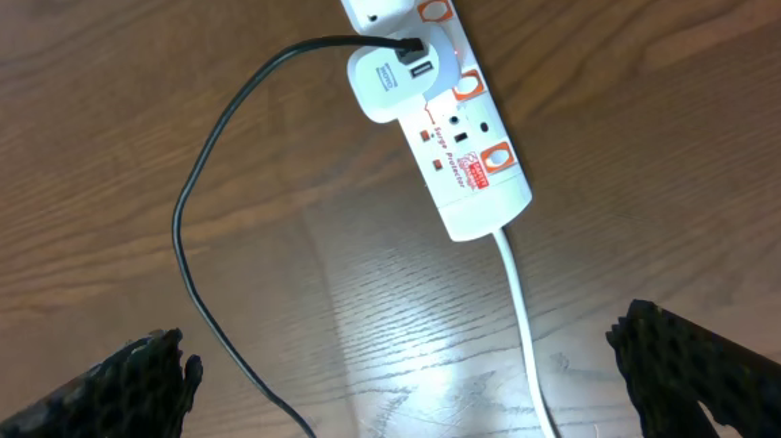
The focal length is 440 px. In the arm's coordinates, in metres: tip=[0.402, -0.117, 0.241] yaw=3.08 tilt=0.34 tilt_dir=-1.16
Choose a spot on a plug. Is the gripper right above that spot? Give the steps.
Plug: pixel (401, 79)
Spot straight below the gripper: (435, 201)
Offset right in the image ≈ -0.021 m
Offset up in the image ≈ 0.082 m
Image right, in the arm's axes = (cos(yaw), sin(yaw)) = (cos(3.08), sin(3.08)) = (-0.998, 0.062)
Image up, in the arm's axes = (-sin(yaw), cos(yaw)) = (-0.062, -0.998)
Move = offset right · image right + offset up · image up = -0.021 · (-0.998, 0.062) + 0.082 · (-0.062, -0.998) = (0.016, -0.083) m
New position = tip + move = (0.402, -0.117) + (0.016, -0.083) = (0.418, -0.200) m
Length of the move = √(0.016² + (-0.083)²) = 0.085 m
Lined up (within 0.02 m)? 0.085 ≥ 0.02, so no
